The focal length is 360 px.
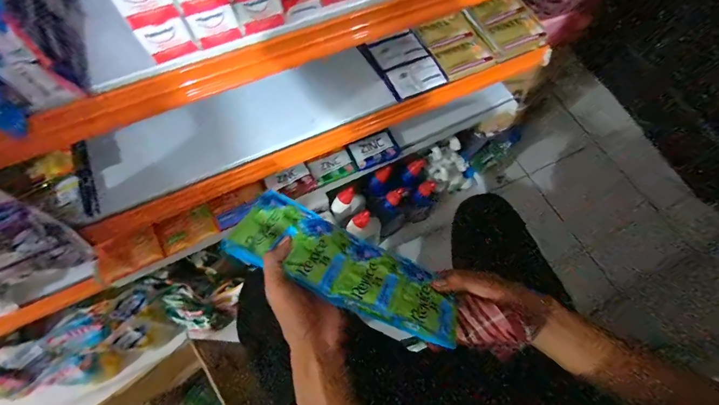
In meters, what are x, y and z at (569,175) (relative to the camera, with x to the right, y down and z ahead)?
(0.634, -0.082, 1.074)

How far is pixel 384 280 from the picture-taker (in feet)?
1.27

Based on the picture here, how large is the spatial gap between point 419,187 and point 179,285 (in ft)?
1.85

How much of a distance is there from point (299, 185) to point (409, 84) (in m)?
0.26

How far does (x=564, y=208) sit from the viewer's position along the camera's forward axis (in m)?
1.13

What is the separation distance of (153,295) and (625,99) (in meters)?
1.18

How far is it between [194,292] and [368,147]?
0.47 metres

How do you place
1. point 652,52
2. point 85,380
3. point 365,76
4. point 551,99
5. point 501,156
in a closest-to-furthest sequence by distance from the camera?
point 365,76
point 652,52
point 85,380
point 551,99
point 501,156

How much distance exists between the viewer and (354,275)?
390mm

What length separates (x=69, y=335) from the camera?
2.495 ft

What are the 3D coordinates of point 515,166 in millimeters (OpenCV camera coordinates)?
(497, -116, 1133)

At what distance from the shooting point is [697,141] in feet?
2.58

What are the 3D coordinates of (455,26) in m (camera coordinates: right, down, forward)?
(0.172, -0.313, 0.632)

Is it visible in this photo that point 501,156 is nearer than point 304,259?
No

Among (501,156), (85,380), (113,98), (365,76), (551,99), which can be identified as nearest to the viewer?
(113,98)

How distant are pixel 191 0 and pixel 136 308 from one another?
713mm

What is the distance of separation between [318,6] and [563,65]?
27.02 inches

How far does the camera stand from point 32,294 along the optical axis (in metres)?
0.60

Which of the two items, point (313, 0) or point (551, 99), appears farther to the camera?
point (551, 99)

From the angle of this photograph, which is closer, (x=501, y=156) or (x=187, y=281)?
(x=187, y=281)

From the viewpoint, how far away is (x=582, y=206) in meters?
1.09

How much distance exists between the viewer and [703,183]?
791 mm

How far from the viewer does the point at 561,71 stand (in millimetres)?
835
